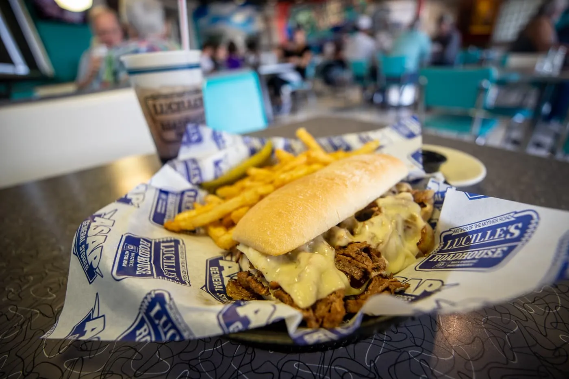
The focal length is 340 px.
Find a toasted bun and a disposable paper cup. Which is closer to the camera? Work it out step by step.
Toasted bun: at (317, 202), depth ~ 26.5 cm
Disposable paper cup: at (168, 94), depth ~ 35.8 cm
Depths: 26.5 < 35.8
Closer: toasted bun
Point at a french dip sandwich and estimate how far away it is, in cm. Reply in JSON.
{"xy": [333, 238], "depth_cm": 26.7}
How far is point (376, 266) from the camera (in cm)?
23.5
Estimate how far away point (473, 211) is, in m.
0.24
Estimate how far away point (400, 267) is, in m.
0.25
